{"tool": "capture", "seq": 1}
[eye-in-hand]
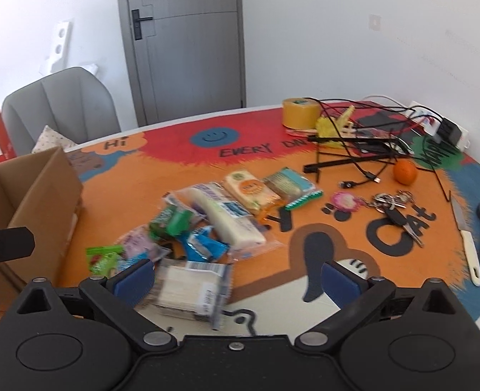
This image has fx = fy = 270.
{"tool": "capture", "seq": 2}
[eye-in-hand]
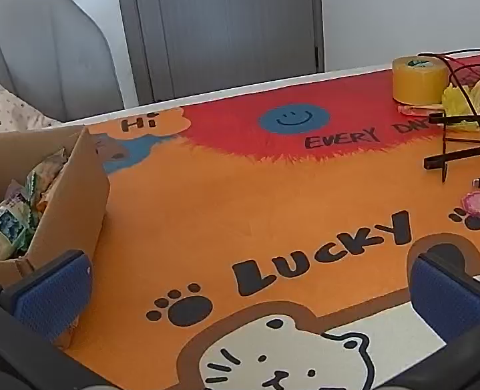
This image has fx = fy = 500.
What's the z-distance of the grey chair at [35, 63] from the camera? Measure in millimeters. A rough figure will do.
approximately 1073 mm

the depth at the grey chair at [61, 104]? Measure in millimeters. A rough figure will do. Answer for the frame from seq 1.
approximately 816 mm

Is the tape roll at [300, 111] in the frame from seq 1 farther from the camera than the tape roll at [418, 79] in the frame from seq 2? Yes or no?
no

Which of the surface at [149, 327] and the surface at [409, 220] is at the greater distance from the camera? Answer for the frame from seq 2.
the surface at [409, 220]

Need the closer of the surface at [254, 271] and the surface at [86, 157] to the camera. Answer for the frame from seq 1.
the surface at [254, 271]

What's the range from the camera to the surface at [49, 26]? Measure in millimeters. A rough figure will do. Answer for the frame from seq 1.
approximately 1220 mm

